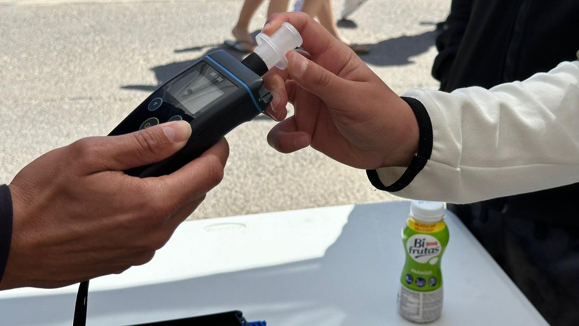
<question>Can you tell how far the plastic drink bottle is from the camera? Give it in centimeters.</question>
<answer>~94.8 centimeters</answer>
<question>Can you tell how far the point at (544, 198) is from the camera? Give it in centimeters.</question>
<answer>~108.5 centimeters</answer>
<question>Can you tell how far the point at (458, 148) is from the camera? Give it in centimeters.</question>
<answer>~92.3 centimeters</answer>
